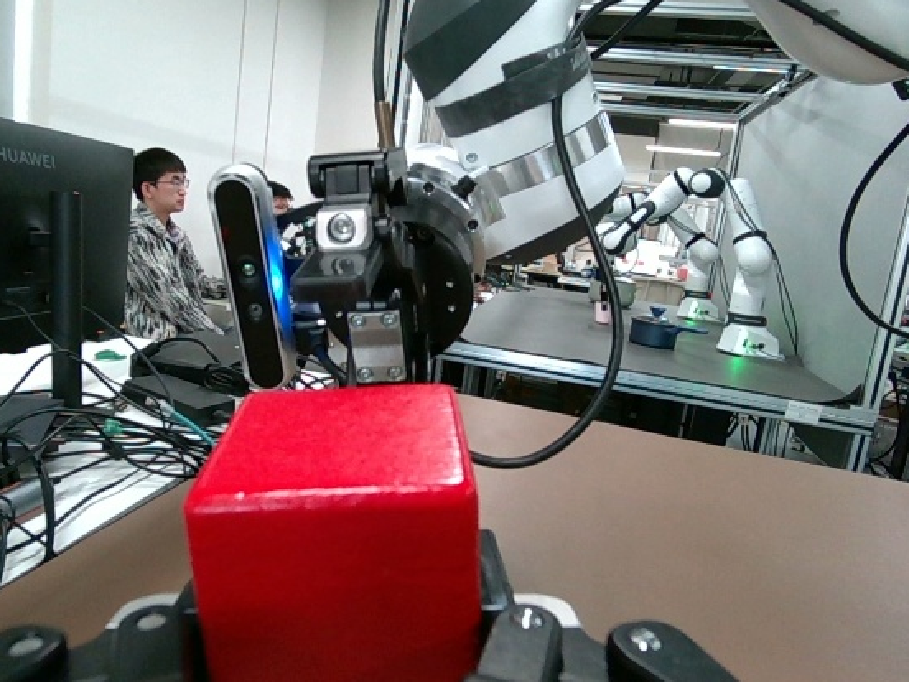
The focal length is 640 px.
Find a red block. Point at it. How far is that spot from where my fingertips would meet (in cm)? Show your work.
Where the fingertips would meet: at (355, 561), depth ≈ 16.4 cm
Red block: at (333, 501), depth ≈ 10.5 cm
Ahead = object depth − fingertip depth = 10.5 − 16.4 = -5.9 cm
Right of the fingertips ≈ 0.0 cm
Down from the fingertips ≈ -3.2 cm
Total distance = √(ahead² + right² + down²) = √((-5.9)² + 0.0² + (-3.2)²) = 6.7 cm
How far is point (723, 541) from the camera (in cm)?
77.5
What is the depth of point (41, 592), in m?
0.532
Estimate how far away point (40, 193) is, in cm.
89.0
